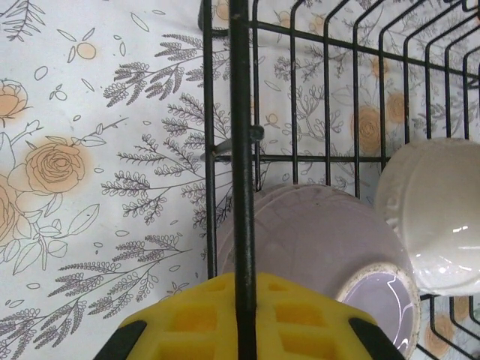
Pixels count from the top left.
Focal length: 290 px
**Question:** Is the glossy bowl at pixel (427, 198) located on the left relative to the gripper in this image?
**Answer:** no

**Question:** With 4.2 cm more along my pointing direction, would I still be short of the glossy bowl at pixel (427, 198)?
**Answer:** yes

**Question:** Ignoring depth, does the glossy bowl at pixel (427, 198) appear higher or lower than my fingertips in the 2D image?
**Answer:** higher

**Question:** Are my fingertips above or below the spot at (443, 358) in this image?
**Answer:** above

